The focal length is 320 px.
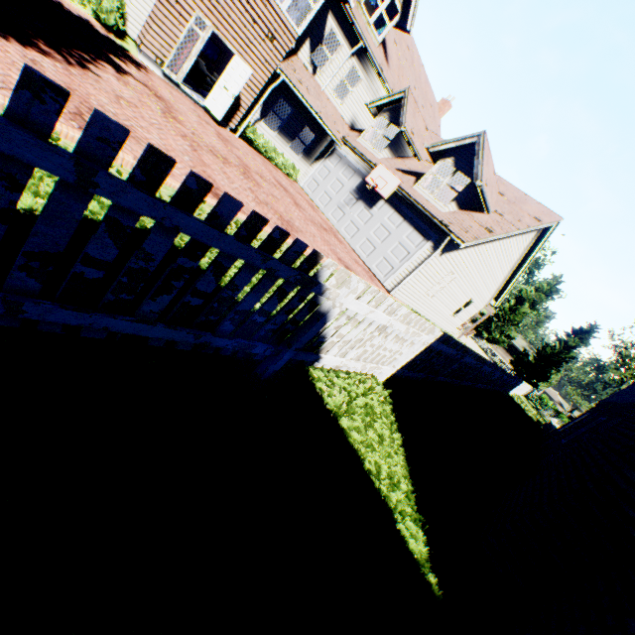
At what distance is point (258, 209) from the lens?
8.36 metres

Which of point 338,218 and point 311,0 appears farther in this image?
point 338,218

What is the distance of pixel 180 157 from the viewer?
22.8 feet

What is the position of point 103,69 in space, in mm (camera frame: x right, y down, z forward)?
(-5156, -5969, 7656)

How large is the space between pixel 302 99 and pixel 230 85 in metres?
3.42

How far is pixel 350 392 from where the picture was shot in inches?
170

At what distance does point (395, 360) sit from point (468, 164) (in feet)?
39.6

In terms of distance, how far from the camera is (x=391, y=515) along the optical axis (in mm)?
3008

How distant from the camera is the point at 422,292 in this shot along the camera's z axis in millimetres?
15125

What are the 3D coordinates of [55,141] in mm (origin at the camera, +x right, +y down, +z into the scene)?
(-3481, -2336, 4211)

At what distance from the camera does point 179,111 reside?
32.8 ft

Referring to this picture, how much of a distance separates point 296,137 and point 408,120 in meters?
5.81

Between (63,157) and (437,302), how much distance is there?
680 inches

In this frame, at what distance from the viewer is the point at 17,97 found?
1.08 m

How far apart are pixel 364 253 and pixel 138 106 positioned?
34.1 feet

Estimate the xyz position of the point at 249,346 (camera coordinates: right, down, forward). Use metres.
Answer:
(-0.60, 0.26, 2.80)

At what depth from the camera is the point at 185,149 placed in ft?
25.0

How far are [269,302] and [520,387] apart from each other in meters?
29.7

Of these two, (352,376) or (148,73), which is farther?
(148,73)

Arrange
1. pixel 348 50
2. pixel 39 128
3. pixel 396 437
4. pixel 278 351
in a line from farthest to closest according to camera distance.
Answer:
pixel 348 50 > pixel 396 437 > pixel 278 351 > pixel 39 128

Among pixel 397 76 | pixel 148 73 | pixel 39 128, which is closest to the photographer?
pixel 39 128

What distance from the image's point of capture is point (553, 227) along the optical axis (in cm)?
1567

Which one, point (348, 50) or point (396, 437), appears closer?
point (396, 437)
